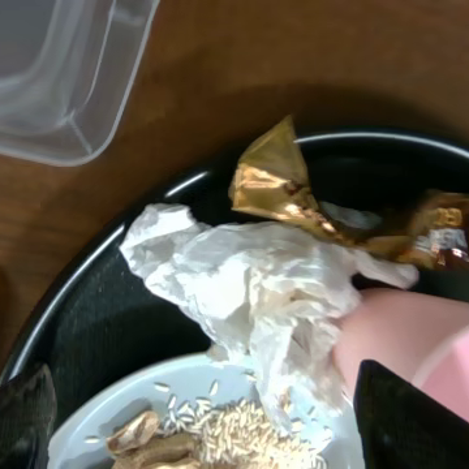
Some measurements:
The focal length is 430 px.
For the black tray seen at <100, 330> to get to the paper seen at <257, 279>, it must be dragged across the image to the right.
the on-screen vertical direction for getting the gold wrapper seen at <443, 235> to the black tray seen at <100, 330> is down
To align with the gripper, the gold wrapper must be shifted in the image frame to the left.
